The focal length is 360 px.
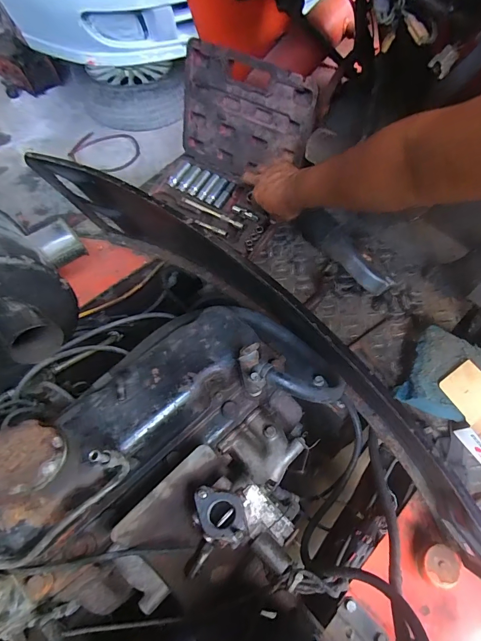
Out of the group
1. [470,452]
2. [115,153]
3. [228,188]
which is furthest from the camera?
[115,153]

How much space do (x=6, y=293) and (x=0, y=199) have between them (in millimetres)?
1821

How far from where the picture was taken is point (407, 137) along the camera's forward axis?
0.35m

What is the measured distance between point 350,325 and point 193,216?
391mm

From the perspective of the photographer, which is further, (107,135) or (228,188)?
(107,135)

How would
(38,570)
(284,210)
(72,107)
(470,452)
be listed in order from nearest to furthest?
(38,570) < (470,452) < (284,210) < (72,107)

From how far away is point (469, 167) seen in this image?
0.902 feet

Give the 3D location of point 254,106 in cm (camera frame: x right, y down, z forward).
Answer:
(3.9, -39.3, 71.1)

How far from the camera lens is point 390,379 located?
1.839ft

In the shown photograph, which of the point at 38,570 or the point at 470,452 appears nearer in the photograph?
the point at 38,570

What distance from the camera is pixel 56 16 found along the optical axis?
155.6cm

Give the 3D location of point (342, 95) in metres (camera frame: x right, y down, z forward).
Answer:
(0.228, -0.474, 0.779)

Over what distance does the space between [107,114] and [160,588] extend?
2.37 m

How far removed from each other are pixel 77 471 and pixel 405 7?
2.009 feet

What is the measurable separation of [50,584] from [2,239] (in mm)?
416

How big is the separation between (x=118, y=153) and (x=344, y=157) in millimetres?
1980

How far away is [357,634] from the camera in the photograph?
1.277 ft

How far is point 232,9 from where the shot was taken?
0.79m

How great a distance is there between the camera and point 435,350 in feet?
1.62

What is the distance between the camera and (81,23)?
60.98 inches

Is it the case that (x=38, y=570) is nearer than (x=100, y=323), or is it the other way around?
(x=38, y=570)

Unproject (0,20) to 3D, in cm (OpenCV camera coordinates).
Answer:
(-104.3, -135.3, 199.8)

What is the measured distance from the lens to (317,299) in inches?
25.19
